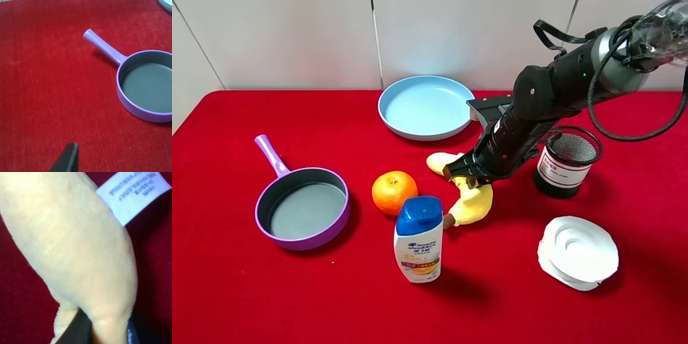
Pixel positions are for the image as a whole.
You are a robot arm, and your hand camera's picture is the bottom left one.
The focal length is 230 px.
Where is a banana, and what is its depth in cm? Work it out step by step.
Pixel: (71, 244)
Opposite edges: (32, 267), (129, 235)
Span in pixels = sqrt((129 - 32)^2 + (267 - 235)^2) = 102 px
True span: about 4.2 cm
Distance = focal length * true span / span in pixels = 230 * 4.2 / 102 = 9.5 cm
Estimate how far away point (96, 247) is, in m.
0.089
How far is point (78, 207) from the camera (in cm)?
8.9
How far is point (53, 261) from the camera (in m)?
0.090
